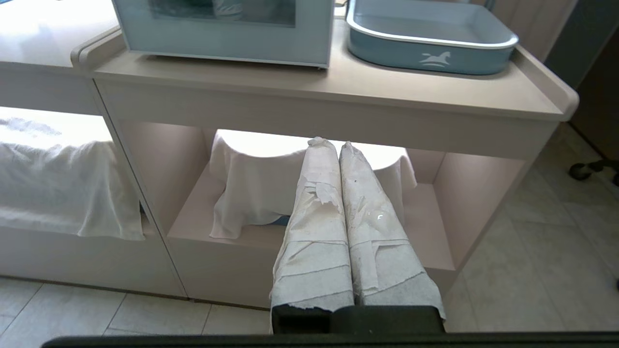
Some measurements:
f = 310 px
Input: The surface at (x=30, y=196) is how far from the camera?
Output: 930 mm
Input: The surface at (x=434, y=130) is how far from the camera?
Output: 569 mm
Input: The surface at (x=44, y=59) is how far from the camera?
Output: 577 mm
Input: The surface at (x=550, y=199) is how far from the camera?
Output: 1616 mm
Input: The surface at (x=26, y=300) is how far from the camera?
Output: 1149 mm
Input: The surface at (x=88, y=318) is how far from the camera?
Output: 1113 mm
